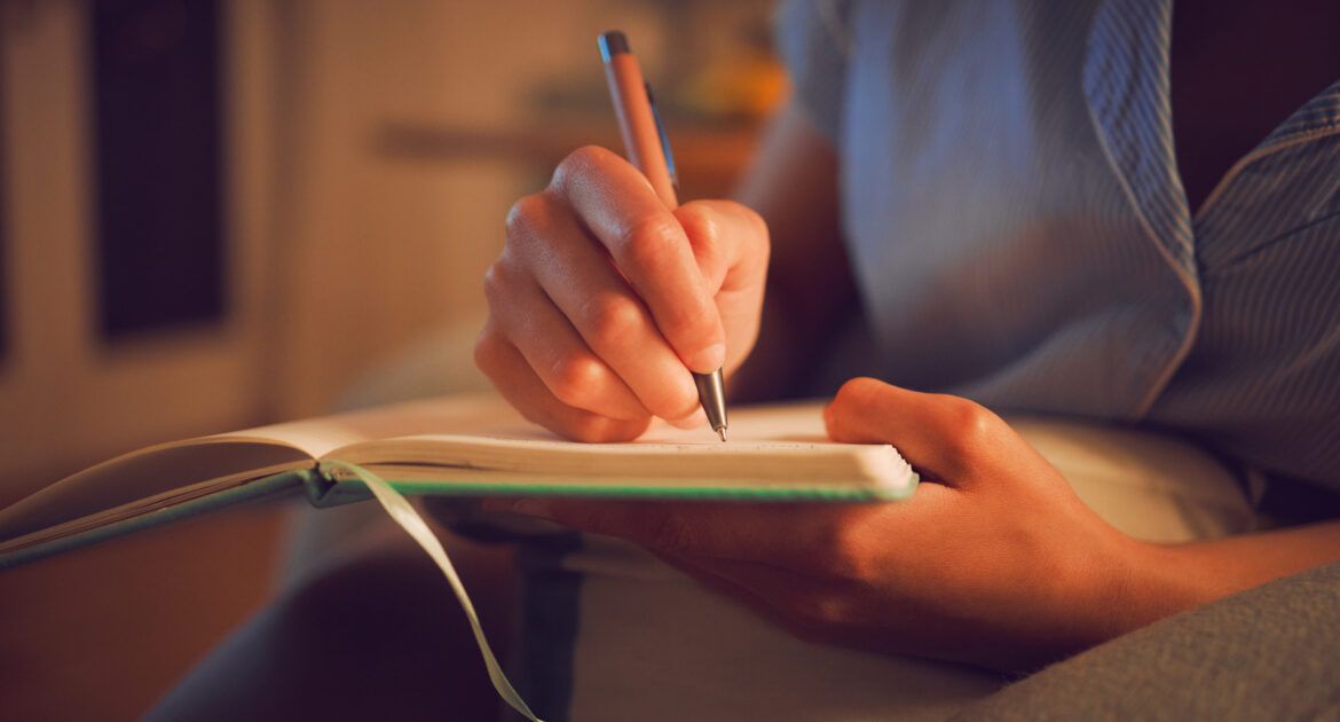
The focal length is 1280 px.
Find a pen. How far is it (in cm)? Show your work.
Pixel: (655, 172)
Edges: (615, 31), (724, 438)
Apparent span = √((724 - 615)² + (438 - 31)²) = 421 px
Real span ≈ 13.2 cm
Depth = focal length × real span / apparent span = 1280 × 13.2 / 421 = 40.1 cm
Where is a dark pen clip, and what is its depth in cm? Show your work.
Pixel: (663, 140)
Edges: (646, 84), (678, 193)
Apparent span = √((678 - 646)² + (193 - 84)²) = 114 px
Real span ≈ 3.6 cm
Depth = focal length × real span / apparent span = 1280 × 3.6 / 114 = 40.4 cm
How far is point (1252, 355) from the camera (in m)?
0.40
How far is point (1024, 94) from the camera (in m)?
0.45
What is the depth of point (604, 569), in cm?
36.7
